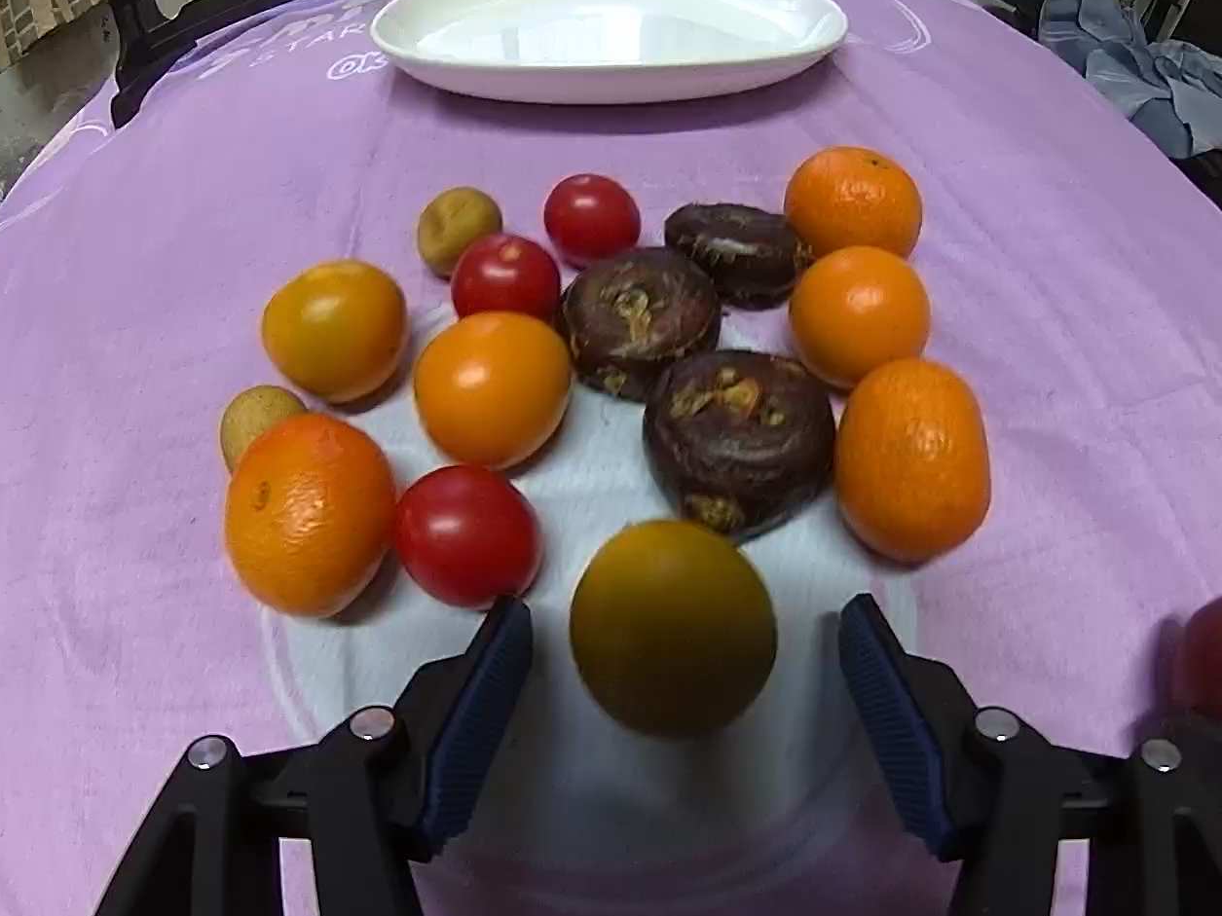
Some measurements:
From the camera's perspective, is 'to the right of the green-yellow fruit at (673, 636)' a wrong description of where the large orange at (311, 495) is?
Yes.
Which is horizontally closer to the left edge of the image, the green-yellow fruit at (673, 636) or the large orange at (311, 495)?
The large orange.
